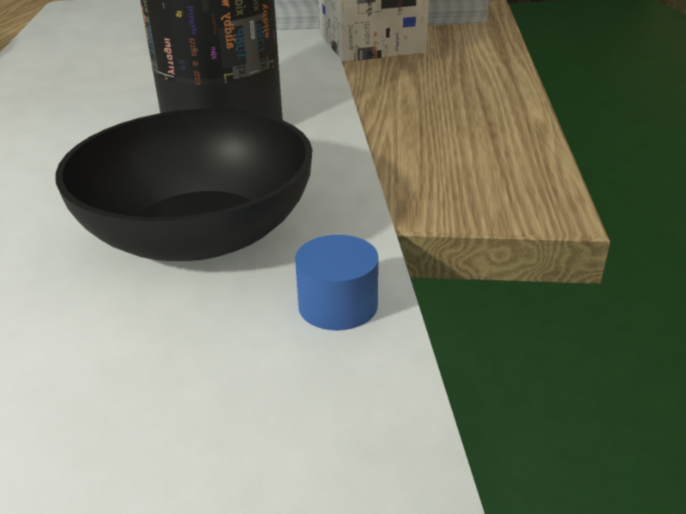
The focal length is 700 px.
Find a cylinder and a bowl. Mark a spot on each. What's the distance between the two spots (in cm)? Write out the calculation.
Cylinder: at (337, 282), depth ≈ 26.3 cm
Bowl: at (186, 182), depth ≈ 36.6 cm
Gap in the image plane ≈ 9.3 cm
Depth gap = 36.6 - 26.3 = 10.3 cm
Straight-line distance = sqrt(gap in the image plane^2 + depth gap^2) = sqrt(9.3^2 + 10.3^2) = 13.9 cm
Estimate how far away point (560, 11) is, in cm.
366.6
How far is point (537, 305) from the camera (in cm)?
161.6
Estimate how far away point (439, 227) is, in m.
0.342
